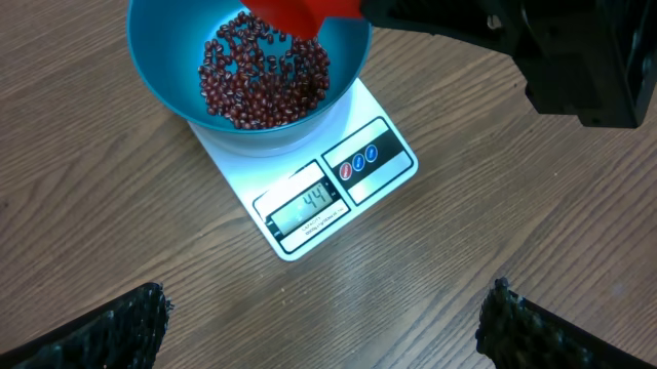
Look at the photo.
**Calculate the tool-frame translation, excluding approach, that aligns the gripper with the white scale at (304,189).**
Left: 2.2 cm, down: 5.9 cm

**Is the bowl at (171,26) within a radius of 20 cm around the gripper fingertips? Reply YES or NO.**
NO

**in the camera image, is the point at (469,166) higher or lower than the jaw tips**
Higher

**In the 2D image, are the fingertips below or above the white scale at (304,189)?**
Below

